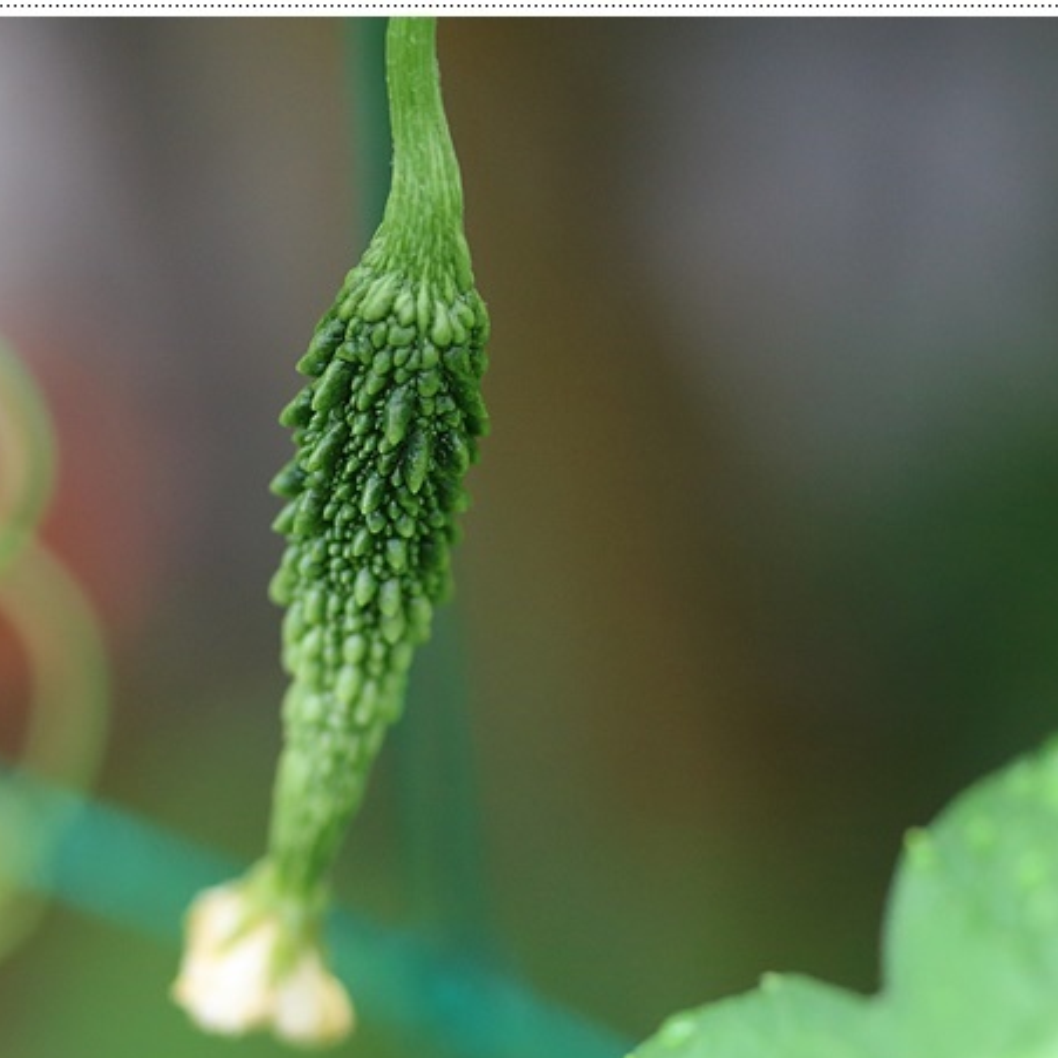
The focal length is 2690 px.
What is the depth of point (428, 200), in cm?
14.9
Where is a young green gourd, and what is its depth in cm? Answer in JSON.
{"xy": [357, 559], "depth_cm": 15.7}
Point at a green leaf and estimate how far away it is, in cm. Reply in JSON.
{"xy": [972, 1021], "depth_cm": 15.9}
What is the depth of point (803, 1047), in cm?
15.8
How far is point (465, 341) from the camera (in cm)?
15.1
